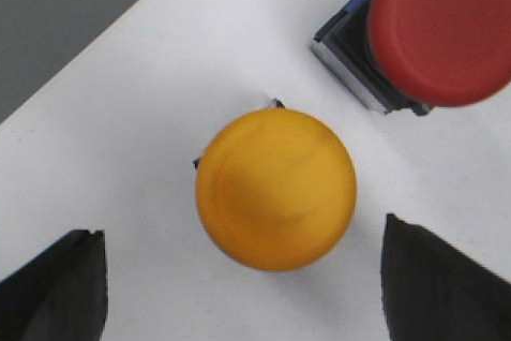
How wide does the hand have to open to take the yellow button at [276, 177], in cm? 3.8 centimeters, roughly.
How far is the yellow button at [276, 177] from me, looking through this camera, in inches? Somewhere near 4.8 inches.
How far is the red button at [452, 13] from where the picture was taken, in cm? 12.1 centimeters or so.
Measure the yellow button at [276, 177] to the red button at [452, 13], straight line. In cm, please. Somewhere around 5.5 centimeters.
